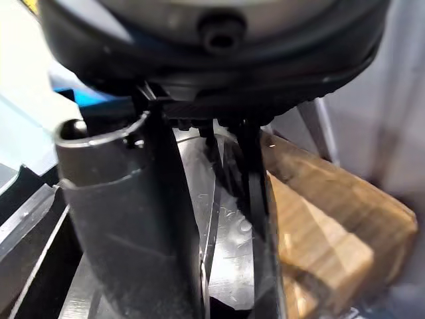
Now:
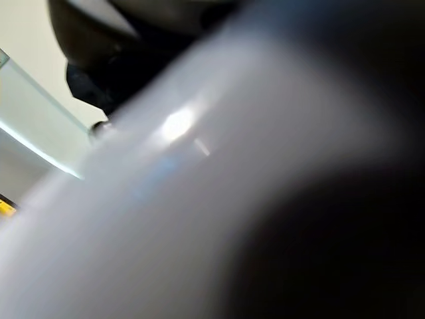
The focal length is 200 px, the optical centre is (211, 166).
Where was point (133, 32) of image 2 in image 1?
on the gripper
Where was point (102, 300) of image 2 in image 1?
out of view
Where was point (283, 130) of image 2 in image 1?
out of view
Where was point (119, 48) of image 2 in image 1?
on the gripper
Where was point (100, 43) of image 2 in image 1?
on the gripper
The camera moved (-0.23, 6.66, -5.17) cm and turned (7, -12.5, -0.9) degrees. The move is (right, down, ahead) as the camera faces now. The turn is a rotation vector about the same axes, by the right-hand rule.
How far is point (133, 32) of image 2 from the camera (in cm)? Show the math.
Same point in image 1: it moves with the camera, so can't triangulate
Depth ≈ 4.1 cm
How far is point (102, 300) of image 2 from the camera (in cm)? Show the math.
Same point in image 1: out of view, so can't triangulate
Depth ≈ 9.3 cm
